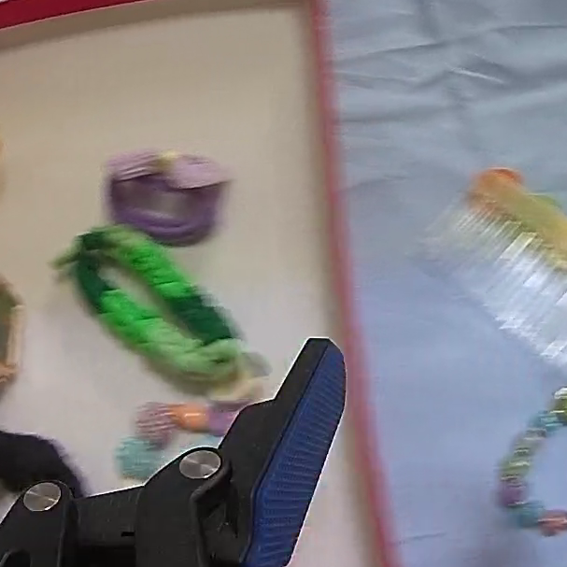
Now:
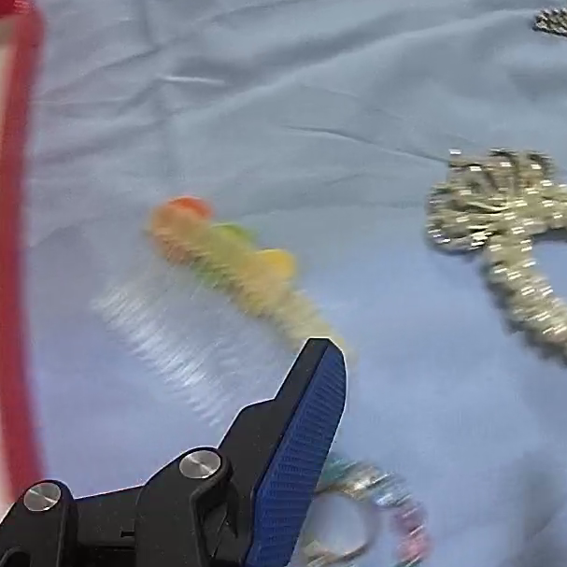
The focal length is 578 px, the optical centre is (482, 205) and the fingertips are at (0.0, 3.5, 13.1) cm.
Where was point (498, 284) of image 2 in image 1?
out of view
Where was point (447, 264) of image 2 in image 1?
out of view
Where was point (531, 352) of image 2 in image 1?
out of view
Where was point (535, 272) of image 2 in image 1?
out of view
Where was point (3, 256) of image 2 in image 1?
[332, 197]
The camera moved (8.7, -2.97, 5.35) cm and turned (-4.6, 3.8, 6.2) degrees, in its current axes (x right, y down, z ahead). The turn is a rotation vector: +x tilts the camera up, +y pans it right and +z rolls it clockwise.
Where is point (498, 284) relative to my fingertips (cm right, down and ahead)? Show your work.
In image 1: out of view, so can't triangulate
Estimated depth: about 18.6 cm
Right of the camera = (x - centre x) * depth / focal length = (498 - 482) * 18.6 / 578 = 0.5 cm
Down from the camera = (y - centre y) * depth / focal length = (284 - 205) * 18.6 / 578 = 2.5 cm
Offset = (right, down, depth) - fingertips = (0.5, 2.5, 18.6) - (0.0, 3.5, 13.1) = (0.5, -1.0, 5.5) cm
Between the fingers? no
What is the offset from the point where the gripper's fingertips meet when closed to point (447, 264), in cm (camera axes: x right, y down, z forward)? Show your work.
In image 1: out of view, so can't triangulate
Estimated depth: about 18.6 cm
Right of the camera = (x - centre x) * depth / focal length = (447 - 482) * 18.6 / 578 = -1.1 cm
Down from the camera = (y - centre y) * depth / focal length = (264 - 205) * 18.6 / 578 = 1.9 cm
Offset = (right, down, depth) - fingertips = (-1.1, 1.9, 18.6) - (0.0, 3.5, 13.1) = (-1.1, -1.6, 5.5) cm
Between the fingers? no
